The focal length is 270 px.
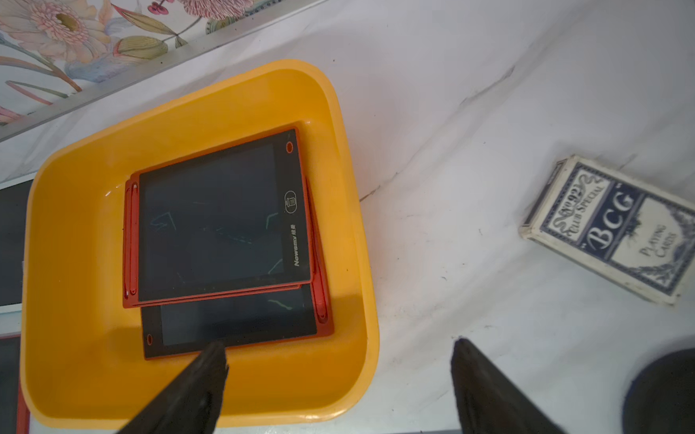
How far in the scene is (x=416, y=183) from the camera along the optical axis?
0.244 metres

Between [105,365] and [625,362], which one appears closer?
[625,362]

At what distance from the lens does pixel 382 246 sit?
246mm

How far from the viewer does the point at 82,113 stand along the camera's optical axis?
1.192ft

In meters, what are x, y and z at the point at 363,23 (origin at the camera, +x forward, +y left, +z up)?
(0.273, -0.016, 0.187)

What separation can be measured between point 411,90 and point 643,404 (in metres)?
0.277

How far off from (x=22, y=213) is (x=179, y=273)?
12.83 inches

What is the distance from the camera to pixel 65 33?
30.7 centimetres

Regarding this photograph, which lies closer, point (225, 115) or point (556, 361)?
point (556, 361)

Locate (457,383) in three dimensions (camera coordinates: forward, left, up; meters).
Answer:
(0.099, -0.039, -0.056)

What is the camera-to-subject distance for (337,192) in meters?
0.254

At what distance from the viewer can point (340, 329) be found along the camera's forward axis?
0.788 ft

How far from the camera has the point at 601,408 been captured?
0.656ft

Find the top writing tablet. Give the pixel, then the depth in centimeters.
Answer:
(214, 219), 26.3 centimeters

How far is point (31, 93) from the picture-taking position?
383mm

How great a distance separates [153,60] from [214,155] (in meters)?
0.219

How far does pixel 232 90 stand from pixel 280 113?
46 millimetres

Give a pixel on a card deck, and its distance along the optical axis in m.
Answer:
(621, 231), 0.192 m

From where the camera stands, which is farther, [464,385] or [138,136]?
[138,136]
